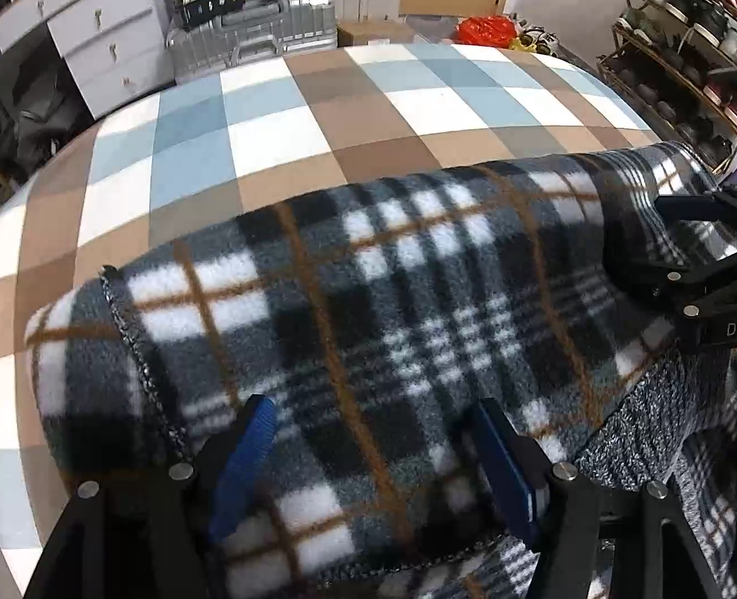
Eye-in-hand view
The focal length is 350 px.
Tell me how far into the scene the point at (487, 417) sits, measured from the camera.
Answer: about 3.8 in
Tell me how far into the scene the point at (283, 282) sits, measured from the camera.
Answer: about 4.5 in
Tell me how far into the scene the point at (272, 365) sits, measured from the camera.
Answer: about 4.3 in
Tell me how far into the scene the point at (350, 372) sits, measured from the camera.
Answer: about 4.4 in
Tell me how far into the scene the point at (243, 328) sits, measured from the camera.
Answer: about 4.2 in
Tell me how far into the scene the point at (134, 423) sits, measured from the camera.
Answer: about 3.6 in
